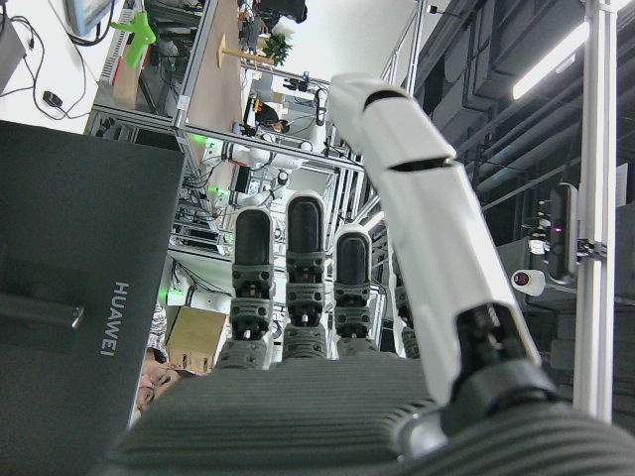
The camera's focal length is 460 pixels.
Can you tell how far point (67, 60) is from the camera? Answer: 106.4 cm
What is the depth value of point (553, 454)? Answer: 7.1 cm
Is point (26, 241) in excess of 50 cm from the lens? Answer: yes
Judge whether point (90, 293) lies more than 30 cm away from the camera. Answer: yes
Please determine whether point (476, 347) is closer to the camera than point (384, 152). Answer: yes
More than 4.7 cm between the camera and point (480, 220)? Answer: yes
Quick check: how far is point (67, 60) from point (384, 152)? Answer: 119.7 cm
